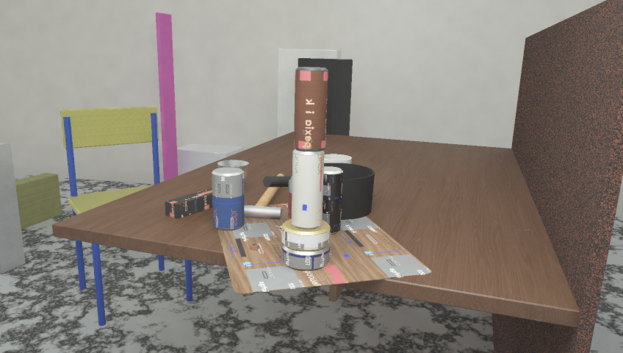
Input: Depth of the box at pixel <189, 204> from the viewer? Give it in metres.
Output: 1.085 m
Input: what is distance of the can at pixel <332, 198> to the camera
Give it in metres.
Output: 0.968 m
Input: Which of these two is further from the camera: the hammer at pixel <261, 205>, the point at <569, 257>?
Output: the hammer at pixel <261, 205>
Input: Along the viewing direction, how far away is the point at <189, 209>? Give it in metres.
Output: 1.087 m
Input: What is the distance between the camera and the point at <333, 161>? Give it in metres.
Output: 1.240 m
Input: For this image, determine the depth of the point at <450, 339>. Give it in metres.
Output: 1.959 m
Input: Please compare the point at <539, 90> and the point at <233, 172> and say which is nearer to the camera.
Output: the point at <233, 172>
